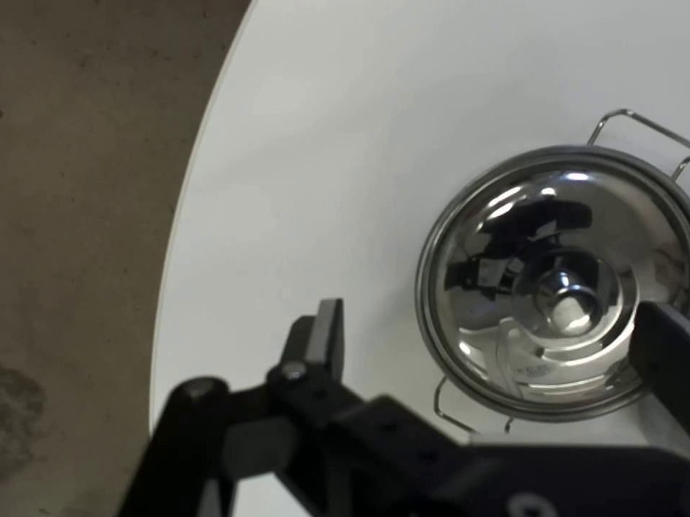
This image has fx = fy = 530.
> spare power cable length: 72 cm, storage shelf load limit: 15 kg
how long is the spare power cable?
The spare power cable is 72 cm long.
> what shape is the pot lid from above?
Round, slightly domed
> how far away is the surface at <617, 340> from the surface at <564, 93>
0.097 meters
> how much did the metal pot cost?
The photo doesn't show the pot's price, so I can't tell.
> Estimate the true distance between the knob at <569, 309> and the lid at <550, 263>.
0.017 meters
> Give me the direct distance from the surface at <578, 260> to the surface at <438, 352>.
0.060 meters
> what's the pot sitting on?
A white table with a curved edge
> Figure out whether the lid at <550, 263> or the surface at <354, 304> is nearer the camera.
the lid at <550, 263>
